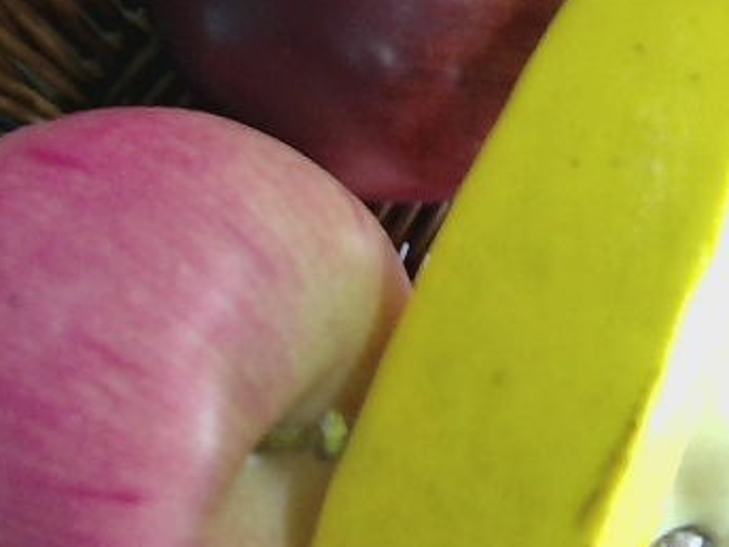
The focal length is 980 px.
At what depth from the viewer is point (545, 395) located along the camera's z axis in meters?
0.12

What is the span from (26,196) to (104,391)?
0.03 meters

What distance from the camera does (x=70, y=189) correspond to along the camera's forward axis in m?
0.12

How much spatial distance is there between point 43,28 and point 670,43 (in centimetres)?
10.2

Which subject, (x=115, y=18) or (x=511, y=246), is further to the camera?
(x=115, y=18)

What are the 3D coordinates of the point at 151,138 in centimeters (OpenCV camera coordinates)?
(-2.7, -1.7, 12.4)

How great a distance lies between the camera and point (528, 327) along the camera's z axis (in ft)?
0.39

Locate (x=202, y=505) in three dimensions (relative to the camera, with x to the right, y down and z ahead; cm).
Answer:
(-1.9, 2.7, 11.7)

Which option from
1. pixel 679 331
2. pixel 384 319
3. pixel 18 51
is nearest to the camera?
pixel 679 331

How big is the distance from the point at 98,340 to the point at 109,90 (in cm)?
8.1

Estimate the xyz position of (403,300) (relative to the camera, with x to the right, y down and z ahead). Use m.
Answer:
(0.006, 0.004, 0.140)

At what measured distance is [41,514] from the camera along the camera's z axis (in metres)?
0.11

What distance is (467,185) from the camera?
0.13 meters

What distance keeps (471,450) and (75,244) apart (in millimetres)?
53

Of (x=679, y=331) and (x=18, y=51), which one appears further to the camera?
(x=18, y=51)

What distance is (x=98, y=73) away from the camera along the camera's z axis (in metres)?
0.18

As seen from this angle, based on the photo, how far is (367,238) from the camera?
0.14 m

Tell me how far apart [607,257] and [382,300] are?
32mm

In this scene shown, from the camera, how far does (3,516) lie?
4.34 inches

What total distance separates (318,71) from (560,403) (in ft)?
0.20

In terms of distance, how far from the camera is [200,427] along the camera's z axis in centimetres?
11.5

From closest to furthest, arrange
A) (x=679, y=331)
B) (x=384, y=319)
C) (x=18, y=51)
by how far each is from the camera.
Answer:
(x=679, y=331) → (x=384, y=319) → (x=18, y=51)
